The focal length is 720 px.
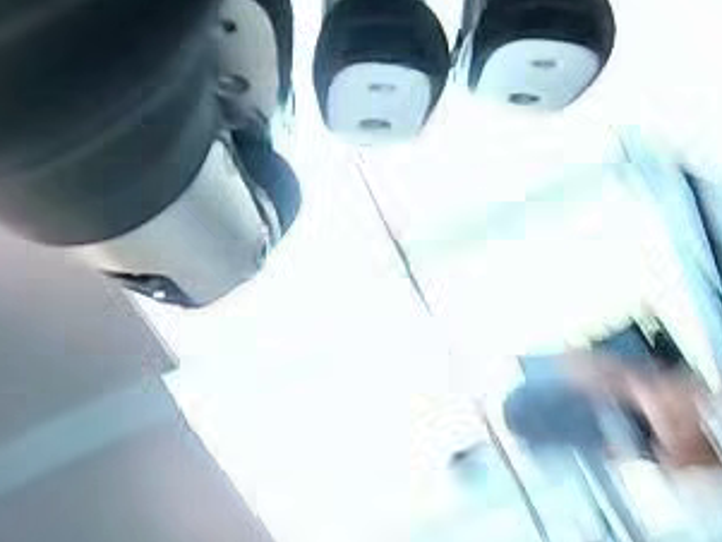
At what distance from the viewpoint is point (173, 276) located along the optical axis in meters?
0.10

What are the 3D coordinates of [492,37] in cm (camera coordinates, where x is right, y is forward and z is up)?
(2.0, 11.2, 3.6)

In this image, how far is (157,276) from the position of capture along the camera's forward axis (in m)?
0.11

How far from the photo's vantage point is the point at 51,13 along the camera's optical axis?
5.8cm

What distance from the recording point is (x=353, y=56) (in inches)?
4.36

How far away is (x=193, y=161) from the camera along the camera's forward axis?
87 mm

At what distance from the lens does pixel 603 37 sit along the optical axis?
110 millimetres

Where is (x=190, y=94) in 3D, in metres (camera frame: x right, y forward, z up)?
(-0.019, 0.079, 0.020)

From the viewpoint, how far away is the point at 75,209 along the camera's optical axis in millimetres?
84

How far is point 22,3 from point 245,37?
52 millimetres

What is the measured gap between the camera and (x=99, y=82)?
0.216 feet

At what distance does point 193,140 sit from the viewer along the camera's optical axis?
84 millimetres

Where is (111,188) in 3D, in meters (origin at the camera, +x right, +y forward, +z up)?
(-0.029, 0.082, 0.010)
